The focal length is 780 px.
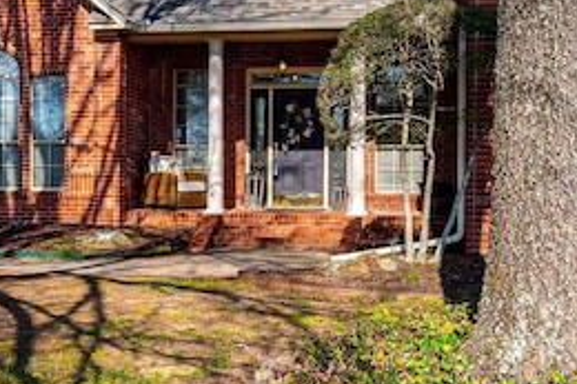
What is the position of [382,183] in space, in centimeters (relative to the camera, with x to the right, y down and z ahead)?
(153, -17, 1286)

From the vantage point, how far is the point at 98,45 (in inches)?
482

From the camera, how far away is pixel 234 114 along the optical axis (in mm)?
13289

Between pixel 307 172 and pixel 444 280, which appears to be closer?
pixel 444 280

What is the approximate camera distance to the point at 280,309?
24.6 ft

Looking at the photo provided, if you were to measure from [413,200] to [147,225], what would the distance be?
163 inches

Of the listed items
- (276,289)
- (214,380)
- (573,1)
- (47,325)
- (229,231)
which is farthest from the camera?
(229,231)

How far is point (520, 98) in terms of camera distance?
448 centimetres

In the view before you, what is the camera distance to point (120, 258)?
34.8 ft

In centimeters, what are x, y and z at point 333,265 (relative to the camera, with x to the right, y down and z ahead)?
(53, 84, 941)

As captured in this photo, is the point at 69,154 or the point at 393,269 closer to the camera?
the point at 393,269

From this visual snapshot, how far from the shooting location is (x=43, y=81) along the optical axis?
12.6 meters

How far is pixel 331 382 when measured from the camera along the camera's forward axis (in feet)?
15.4

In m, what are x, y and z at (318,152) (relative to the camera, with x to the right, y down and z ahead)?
(0.50, -0.70, 13.29)

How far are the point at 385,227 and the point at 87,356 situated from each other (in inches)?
253

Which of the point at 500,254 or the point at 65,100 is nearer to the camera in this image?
the point at 500,254

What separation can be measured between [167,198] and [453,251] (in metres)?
4.96

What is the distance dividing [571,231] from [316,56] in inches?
352

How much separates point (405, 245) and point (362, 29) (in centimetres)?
284

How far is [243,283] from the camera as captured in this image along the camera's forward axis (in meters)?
8.86

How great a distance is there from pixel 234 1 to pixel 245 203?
3.43 meters

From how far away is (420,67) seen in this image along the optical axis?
29.4ft

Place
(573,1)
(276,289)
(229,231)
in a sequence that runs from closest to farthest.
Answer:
1. (573,1)
2. (276,289)
3. (229,231)
